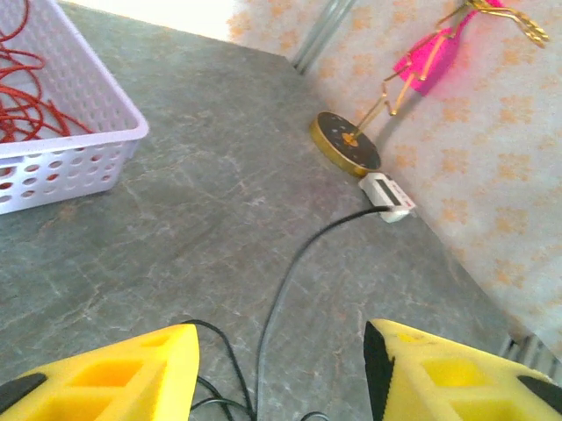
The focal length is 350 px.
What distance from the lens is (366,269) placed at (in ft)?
1.485

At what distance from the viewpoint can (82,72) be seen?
0.995 feet

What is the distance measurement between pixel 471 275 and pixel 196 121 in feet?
1.859

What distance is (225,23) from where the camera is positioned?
2.113ft

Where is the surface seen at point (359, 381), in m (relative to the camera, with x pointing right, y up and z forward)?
(0.081, -0.166, 0.334)

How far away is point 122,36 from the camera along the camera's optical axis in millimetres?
492

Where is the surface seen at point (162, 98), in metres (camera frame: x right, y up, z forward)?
(-0.150, 0.147, 0.448)

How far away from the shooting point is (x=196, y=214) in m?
0.356

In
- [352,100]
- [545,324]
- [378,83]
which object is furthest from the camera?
[352,100]

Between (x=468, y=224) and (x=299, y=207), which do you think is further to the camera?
(x=468, y=224)

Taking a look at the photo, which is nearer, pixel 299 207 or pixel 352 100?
pixel 299 207

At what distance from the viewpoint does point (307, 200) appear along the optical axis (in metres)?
0.480

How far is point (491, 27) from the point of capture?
22.56 inches

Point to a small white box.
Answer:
(387, 195)

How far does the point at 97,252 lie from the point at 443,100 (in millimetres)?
630

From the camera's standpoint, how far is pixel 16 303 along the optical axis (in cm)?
22.6

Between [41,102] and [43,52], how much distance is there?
0.171 feet

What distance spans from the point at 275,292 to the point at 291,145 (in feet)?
0.915
